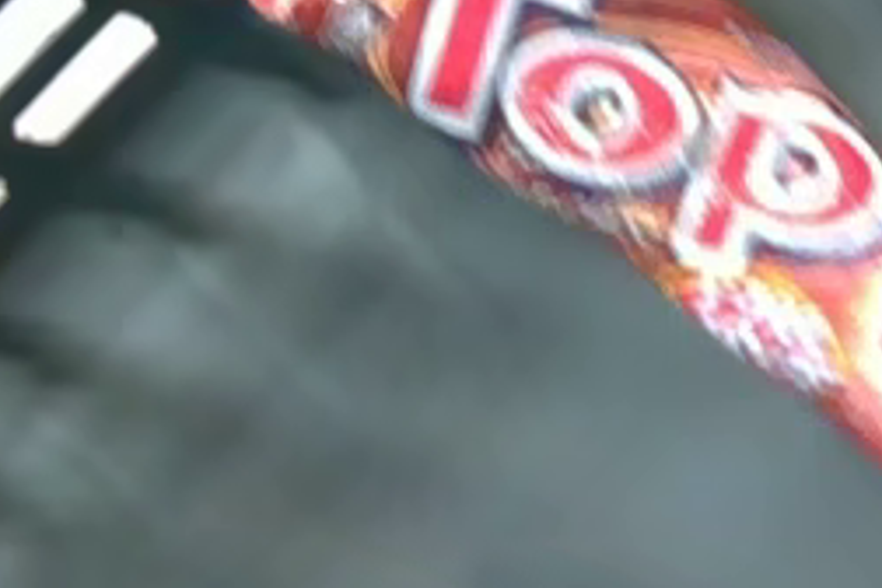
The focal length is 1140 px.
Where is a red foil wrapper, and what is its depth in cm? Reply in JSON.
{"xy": [512, 5], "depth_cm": 18.4}
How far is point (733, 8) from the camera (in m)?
0.189
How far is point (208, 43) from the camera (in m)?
0.194
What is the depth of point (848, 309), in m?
0.183
